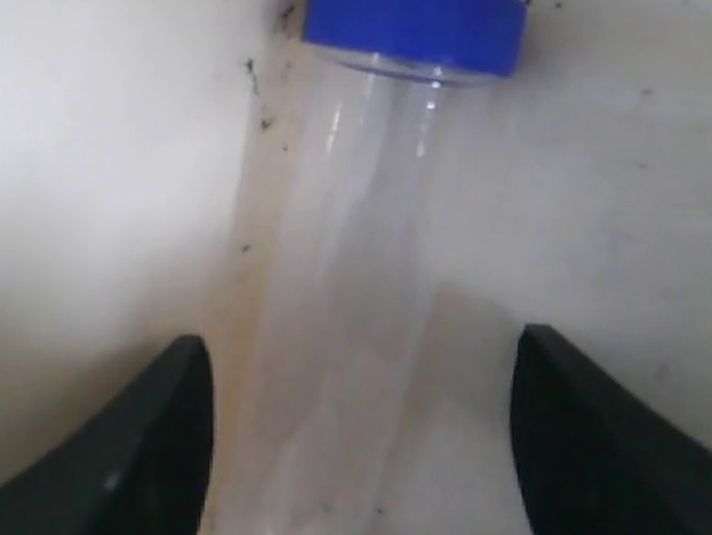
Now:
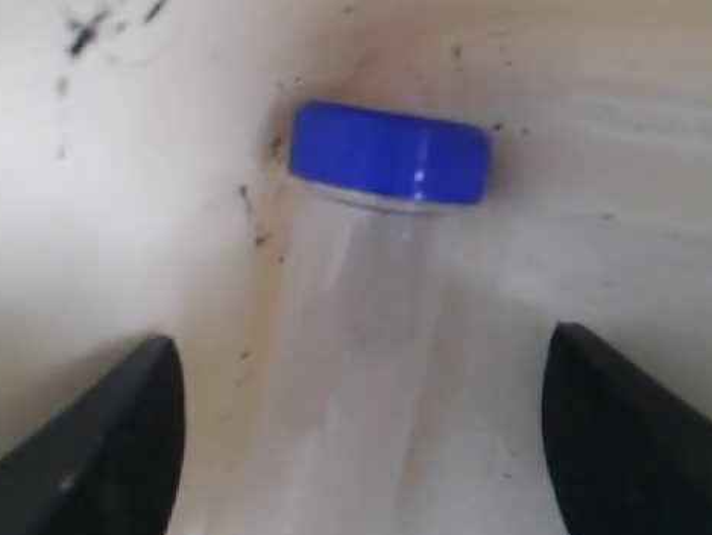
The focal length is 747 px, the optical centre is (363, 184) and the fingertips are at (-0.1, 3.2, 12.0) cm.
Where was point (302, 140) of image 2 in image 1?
[319, 0]
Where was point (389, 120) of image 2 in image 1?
out of view
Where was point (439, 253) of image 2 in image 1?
[459, 134]
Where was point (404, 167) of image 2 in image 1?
[431, 29]
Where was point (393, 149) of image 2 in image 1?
[420, 7]
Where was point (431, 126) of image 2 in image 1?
out of view
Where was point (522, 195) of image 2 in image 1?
[554, 75]
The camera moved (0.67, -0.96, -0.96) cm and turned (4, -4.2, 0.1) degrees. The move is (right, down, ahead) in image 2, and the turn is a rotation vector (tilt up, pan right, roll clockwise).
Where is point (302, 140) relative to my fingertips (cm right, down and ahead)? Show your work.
Match in image 1: (319, 0)
Lens distortion: small
Without the rotation = (319, 0) rotated by (-4, 4.2, -0.1) degrees = (374, 55)
Parallax in y = 55 − 140 = -85 px
Pixels from centre = 55 − 184 = -129 px
Depth = (focal length × move down − pixels from centre × move ahead) ÷ parallax = (747 × (-0.96) − (-129) × (-0.96)) ÷ (-85) = (-717.12 − 123.84) ÷ (-85) = -840.96 ÷ (-85) = 9.9 cm
Right of the camera = (x − centre x) × depth ÷ focal length = (302 − 363) × 9.9 ÷ 747 = -0.8 cm
Down from the camera = (y − centre y) × depth ÷ focal length = (140 − 184) × 9.9 ÷ 747 = -0.6 cm
From the fingertips = (right, down, depth) − fingertips = (-0.8, -0.6, 9.9) − (-0.1, 3.2, 12.0) = (-0.7, -3.8, -2.1) cm
Is that point where the fingertips would close? no
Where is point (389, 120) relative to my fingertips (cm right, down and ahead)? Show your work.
Match in image 1: out of view, so can't triangulate
Depth by eye ≈ 10.2 cm
Right of the camera = (x − centre x) × depth ÷ focal length = (389 − 363) × 10.2 ÷ 747 = 0.4 cm
Down from the camera = (y − centre y) × depth ÷ focal length = (120 − 184) × 10.2 ÷ 747 = -0.9 cm
From the fingertips = (right, down, depth) − fingertips = (0.4, -0.9, 10.2) − (-0.1, 3.2, 12.0) = (0.5, -4.1, -1.8) cm
Is that point where the fingertips would close? no
